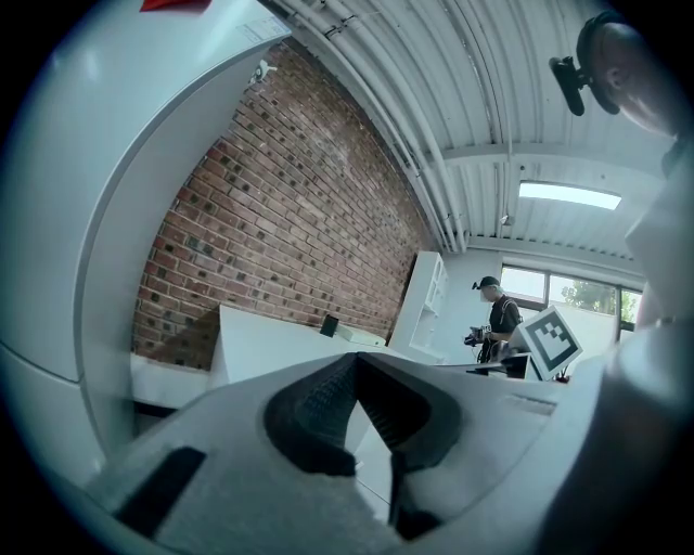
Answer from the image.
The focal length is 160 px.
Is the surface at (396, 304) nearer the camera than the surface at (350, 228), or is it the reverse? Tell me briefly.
That's the surface at (350, 228).

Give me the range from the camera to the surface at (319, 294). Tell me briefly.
1.119 m.

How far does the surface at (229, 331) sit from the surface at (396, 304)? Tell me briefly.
Somewhere around 1.715 m.

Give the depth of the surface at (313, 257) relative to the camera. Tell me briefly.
That's 1.046 m.

